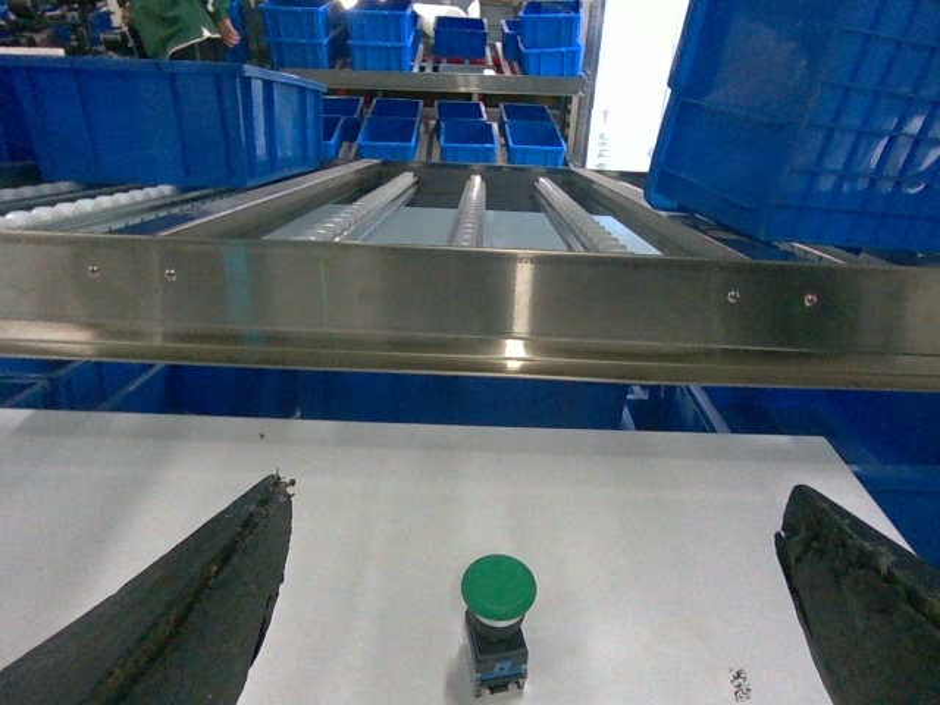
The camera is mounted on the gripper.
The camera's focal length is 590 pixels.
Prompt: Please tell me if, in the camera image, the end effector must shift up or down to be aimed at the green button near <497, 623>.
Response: Down.

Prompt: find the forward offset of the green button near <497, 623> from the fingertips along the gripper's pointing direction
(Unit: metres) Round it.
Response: About 0.10 m.

